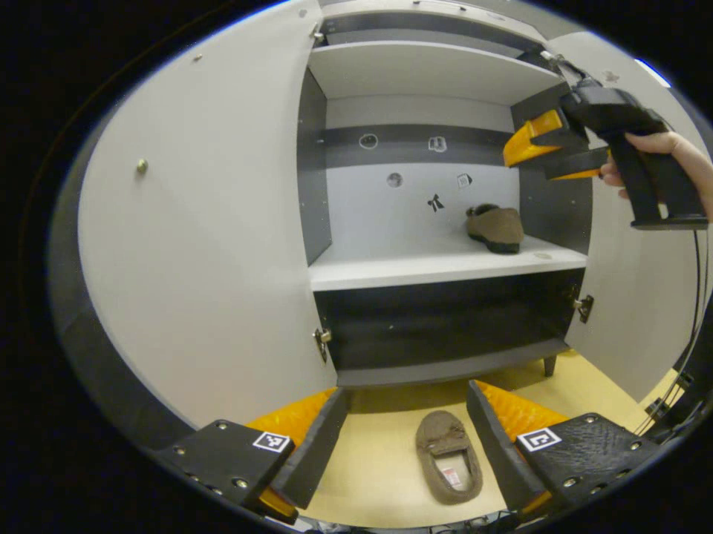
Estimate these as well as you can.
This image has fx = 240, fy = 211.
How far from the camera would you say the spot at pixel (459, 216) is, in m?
It's roughly 0.548 meters from the lens.
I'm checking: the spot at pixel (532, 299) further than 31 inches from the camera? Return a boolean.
False
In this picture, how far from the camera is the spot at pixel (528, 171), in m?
Around 0.428 meters.
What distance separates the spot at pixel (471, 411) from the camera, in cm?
Approximately 10.6 centimeters.
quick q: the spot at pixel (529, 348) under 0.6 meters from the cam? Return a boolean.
True
